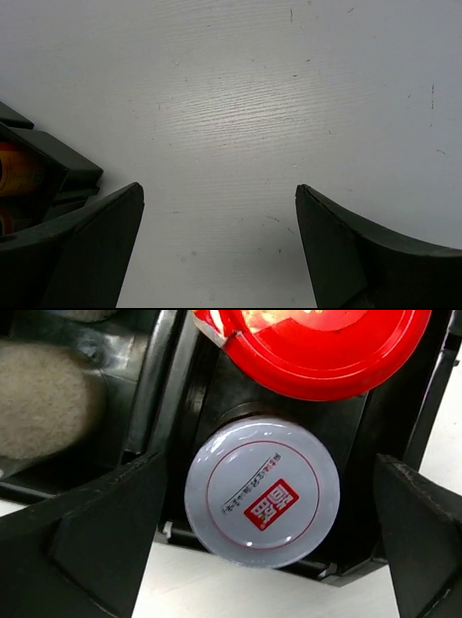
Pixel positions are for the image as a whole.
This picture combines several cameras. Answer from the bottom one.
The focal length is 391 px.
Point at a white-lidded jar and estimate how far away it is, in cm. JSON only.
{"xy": [262, 491], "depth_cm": 13.5}
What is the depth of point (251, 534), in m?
0.137
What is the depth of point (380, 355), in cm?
10.7
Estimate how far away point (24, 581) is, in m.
0.069
